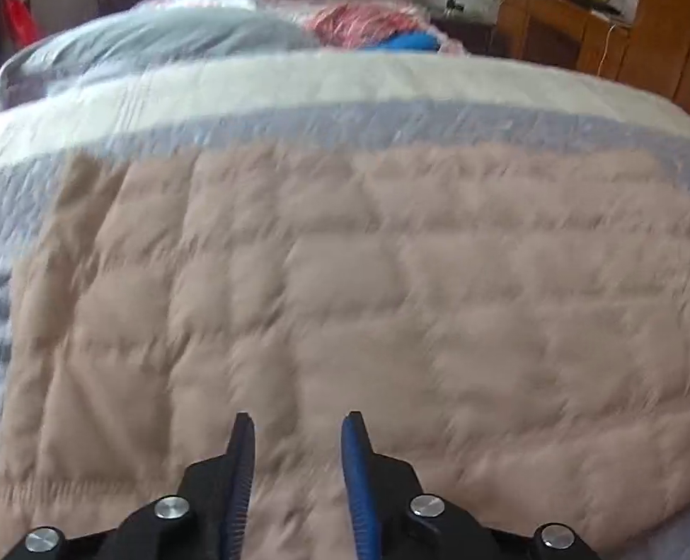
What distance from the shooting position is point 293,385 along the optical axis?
18.6 centimetres

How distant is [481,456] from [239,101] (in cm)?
41.8

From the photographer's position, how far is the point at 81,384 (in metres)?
0.168

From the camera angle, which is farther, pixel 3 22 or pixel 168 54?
pixel 3 22

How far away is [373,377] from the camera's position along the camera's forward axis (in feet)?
0.628

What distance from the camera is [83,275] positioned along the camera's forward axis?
21.1 centimetres

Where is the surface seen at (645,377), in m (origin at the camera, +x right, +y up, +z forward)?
(0.175, -0.051, 0.201)

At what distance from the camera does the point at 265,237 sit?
0.804ft

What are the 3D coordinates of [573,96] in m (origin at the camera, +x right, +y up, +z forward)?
(0.344, 0.274, 0.538)

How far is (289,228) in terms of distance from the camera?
25.2 cm

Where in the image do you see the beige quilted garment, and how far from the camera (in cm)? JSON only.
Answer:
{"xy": [369, 341], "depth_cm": 20.4}

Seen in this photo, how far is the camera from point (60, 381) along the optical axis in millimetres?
166

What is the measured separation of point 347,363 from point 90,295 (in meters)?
0.140

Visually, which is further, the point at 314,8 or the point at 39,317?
the point at 314,8

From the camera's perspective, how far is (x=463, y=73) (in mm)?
534

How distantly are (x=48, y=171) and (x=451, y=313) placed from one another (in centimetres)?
39.0

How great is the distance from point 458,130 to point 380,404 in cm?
31.9

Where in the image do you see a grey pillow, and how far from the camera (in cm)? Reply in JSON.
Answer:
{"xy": [170, 37], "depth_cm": 72.0}
